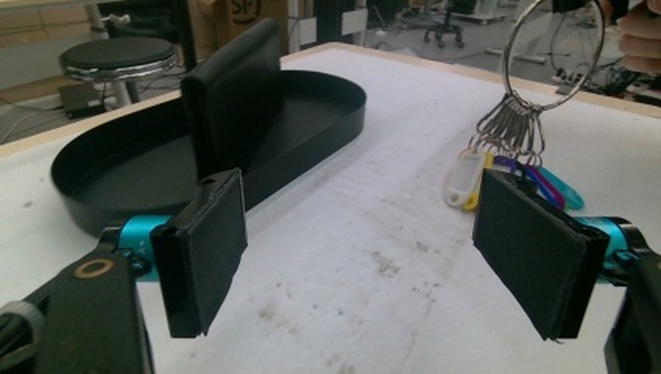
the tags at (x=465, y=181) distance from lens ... 10.7 inches
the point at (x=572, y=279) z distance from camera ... 2.6 inches
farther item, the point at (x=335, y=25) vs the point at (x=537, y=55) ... The point at (x=537, y=55)
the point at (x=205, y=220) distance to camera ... 2.9 inches
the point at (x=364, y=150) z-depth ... 12.7 inches
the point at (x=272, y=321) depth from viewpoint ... 6.9 inches
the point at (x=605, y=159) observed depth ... 12.7 inches
